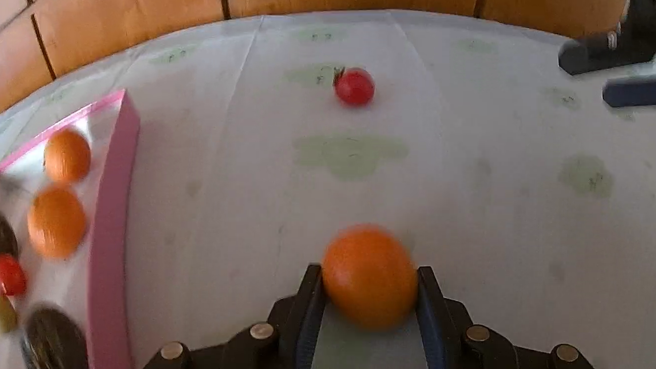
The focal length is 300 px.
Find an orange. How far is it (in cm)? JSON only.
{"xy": [369, 278], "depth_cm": 9.8}
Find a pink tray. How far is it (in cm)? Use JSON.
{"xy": [116, 226], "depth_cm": 11.4}
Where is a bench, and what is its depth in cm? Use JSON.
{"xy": [470, 196], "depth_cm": 16.3}
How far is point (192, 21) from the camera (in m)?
0.33
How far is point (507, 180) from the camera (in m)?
0.17
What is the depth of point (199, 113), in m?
0.20
